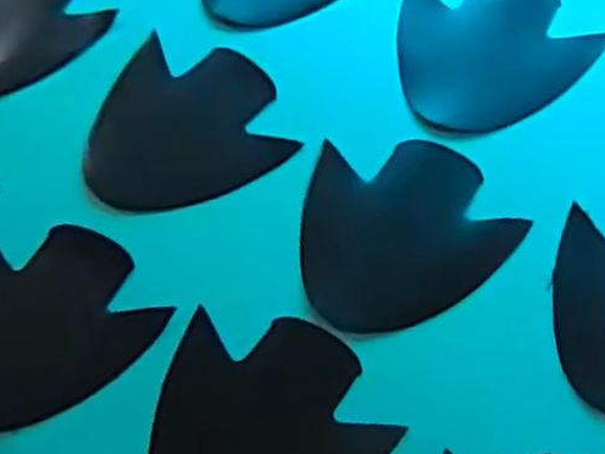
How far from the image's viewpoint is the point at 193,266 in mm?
799

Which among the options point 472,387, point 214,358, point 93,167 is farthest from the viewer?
point 93,167

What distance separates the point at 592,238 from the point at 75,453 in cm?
45.1

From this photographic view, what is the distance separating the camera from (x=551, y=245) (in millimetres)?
720

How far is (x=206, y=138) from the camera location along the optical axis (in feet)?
2.828

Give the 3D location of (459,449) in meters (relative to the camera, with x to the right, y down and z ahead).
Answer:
(0.120, 0.171, 0.659)

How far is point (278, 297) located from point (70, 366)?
0.181 m

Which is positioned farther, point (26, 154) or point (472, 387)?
point (26, 154)

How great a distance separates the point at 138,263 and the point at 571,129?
1.310 ft

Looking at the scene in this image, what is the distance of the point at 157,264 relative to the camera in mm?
809

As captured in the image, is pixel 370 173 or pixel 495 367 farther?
pixel 370 173

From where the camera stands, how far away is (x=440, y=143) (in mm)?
799

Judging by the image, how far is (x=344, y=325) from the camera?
0.735m

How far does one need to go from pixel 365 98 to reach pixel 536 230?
211 millimetres

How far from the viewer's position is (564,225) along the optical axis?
0.726 m

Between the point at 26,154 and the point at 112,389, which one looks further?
the point at 26,154

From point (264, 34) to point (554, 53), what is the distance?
0.286 metres

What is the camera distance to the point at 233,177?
0.836 m

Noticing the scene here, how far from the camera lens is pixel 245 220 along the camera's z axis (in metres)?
0.811

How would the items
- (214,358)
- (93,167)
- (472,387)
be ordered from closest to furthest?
(472,387)
(214,358)
(93,167)

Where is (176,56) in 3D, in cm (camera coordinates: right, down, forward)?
(-11.4, -16.2, 91.3)

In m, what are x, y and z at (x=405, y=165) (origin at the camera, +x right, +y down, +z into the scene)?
(0.094, -0.055, 0.796)

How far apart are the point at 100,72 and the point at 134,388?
1.064 feet
